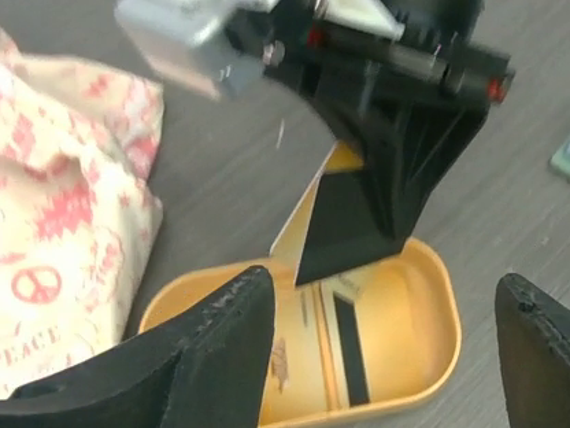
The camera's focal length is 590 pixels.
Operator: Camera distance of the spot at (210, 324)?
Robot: approx. 0.106 m
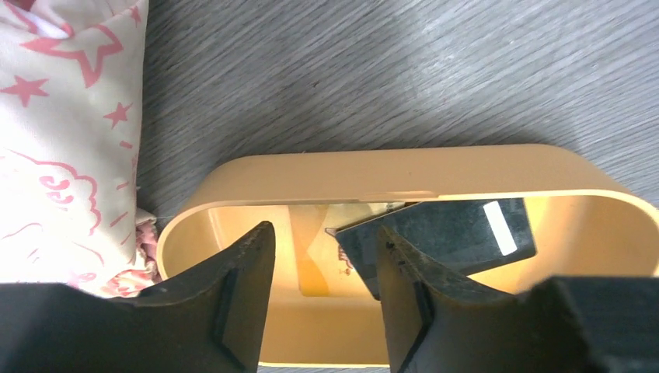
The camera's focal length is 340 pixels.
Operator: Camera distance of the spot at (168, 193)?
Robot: approx. 0.169 m
